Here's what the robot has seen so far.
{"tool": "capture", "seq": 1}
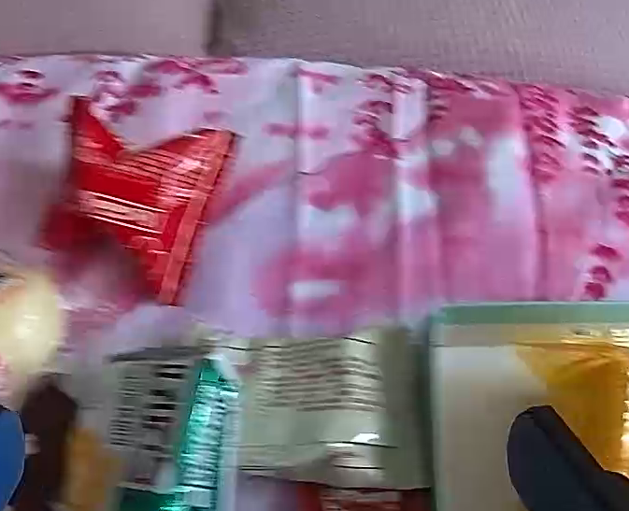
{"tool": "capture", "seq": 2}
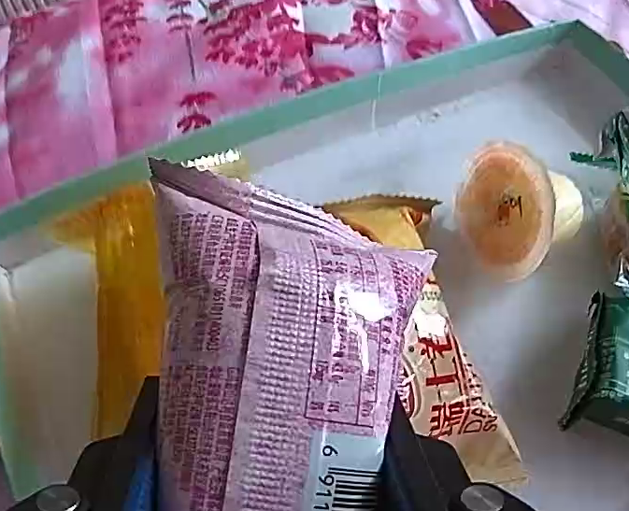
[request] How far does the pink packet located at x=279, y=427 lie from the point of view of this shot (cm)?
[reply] The distance between the lens and the pink packet located at x=279, y=427 is 8.9cm.
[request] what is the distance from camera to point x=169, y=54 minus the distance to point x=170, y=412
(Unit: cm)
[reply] Point x=169, y=54 sits deeper in the scene than point x=170, y=412, by 16.6cm.
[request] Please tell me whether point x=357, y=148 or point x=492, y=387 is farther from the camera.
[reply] Of the pair point x=357, y=148 and point x=492, y=387, the one farther out is point x=357, y=148.
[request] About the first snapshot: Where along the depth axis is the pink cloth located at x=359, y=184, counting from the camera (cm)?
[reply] The distance between the lens and the pink cloth located at x=359, y=184 is 27.1cm.
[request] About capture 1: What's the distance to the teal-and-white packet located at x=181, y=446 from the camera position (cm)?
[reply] Measured from the camera, the teal-and-white packet located at x=181, y=446 is 15.7cm away.
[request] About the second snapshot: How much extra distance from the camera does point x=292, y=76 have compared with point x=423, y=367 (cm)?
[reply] Relative to point x=423, y=367, point x=292, y=76 is further back by 11.1cm.
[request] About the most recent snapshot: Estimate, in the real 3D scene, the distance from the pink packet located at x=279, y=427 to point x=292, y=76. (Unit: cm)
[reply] Going straight from the pink packet located at x=279, y=427 to point x=292, y=76 covers 20.0cm.
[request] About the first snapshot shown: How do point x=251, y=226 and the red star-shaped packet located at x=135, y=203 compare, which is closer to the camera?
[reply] Depth-wise, of point x=251, y=226 and the red star-shaped packet located at x=135, y=203, the nearer is the red star-shaped packet located at x=135, y=203.
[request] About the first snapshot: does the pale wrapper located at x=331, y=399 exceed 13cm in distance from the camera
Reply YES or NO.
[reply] YES
